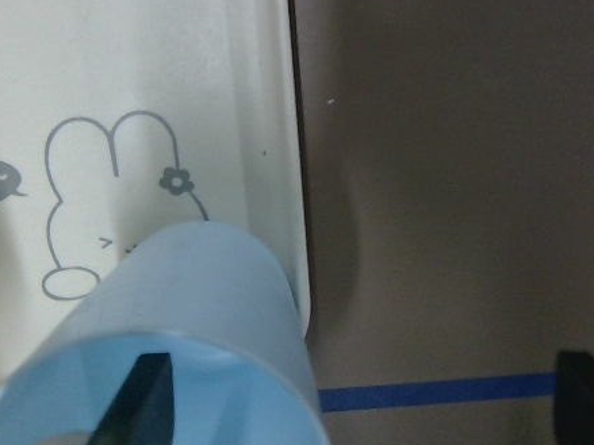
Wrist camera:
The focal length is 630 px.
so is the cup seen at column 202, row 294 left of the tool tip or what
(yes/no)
Yes.

